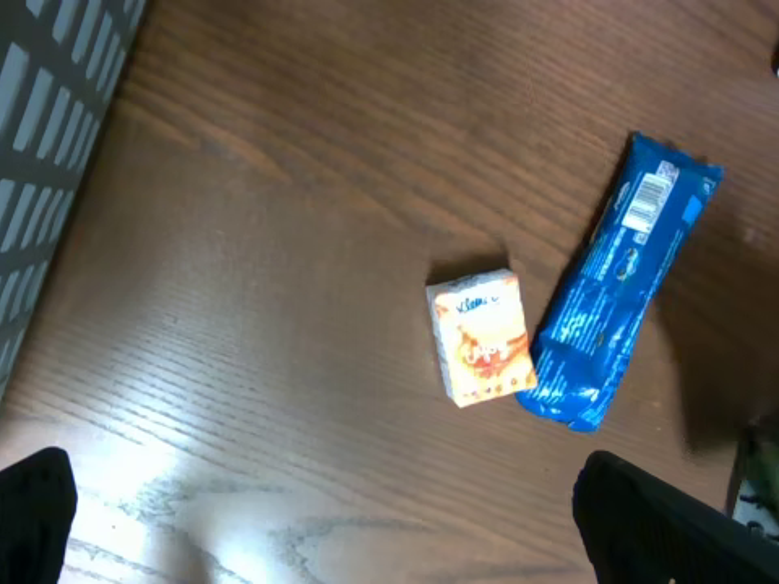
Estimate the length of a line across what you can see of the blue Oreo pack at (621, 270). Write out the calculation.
Actual span ≈ 18.5 cm
Edge pixels: (549, 418), (679, 153)
Span in the image = √((679 - 549)² + (418 - 153)²) = 295 px
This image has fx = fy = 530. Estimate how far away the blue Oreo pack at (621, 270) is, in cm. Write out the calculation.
Distance = focal length · actual span / span in the image = 530 · 18.5 / 295 = 33.2 cm
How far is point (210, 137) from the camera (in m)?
0.31
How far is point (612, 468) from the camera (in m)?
0.08
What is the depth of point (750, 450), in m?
0.30
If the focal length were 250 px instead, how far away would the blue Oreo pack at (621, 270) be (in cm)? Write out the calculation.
Distance = focal length · actual span / span in the image = 250 · 18.5 / 295 = 15.7 cm
